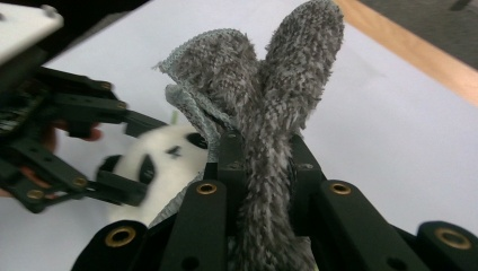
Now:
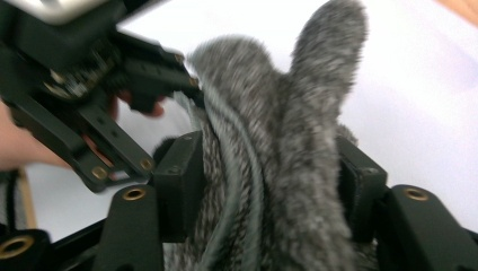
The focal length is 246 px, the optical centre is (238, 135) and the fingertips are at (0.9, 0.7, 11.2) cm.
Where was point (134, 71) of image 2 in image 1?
[64, 102]
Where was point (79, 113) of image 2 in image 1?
[11, 146]
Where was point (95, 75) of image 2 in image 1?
[24, 110]
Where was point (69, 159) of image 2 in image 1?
[7, 187]
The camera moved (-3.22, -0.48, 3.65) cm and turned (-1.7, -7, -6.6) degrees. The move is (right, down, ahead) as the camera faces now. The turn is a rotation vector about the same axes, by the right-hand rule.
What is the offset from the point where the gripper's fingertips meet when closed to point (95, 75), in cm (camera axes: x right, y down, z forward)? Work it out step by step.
In image 1: (24, 110)
Lens distortion: small, but the shift is too small to rely on once the turn is undone
Depth by eye: about 14.1 cm
Right of the camera = (x - centre x) * depth / focal length = (95 - 238) * 14.1 / 246 = -8.2 cm
Down from the camera = (y - centre y) * depth / focal length = (75 - 135) * 14.1 / 246 = -3.4 cm
Offset = (right, down, depth) - fingertips = (-8.2, -3.4, 14.1) - (0.9, 0.7, 11.2) = (-9.1, -4.1, 2.9) cm
Between the fingers? no
